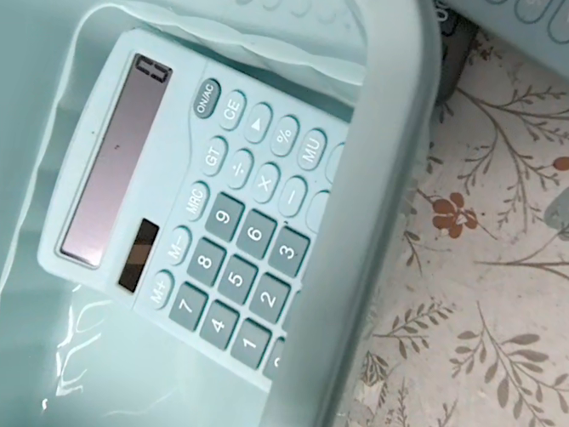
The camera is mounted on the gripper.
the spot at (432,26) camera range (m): 0.114
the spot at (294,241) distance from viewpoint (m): 0.258
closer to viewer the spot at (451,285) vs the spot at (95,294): spot at (451,285)
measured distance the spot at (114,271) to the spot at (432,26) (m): 0.215
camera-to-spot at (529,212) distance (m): 0.236
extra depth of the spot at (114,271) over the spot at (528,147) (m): 0.052
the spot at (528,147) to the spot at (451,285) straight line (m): 0.065
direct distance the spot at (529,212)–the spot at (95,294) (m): 0.225
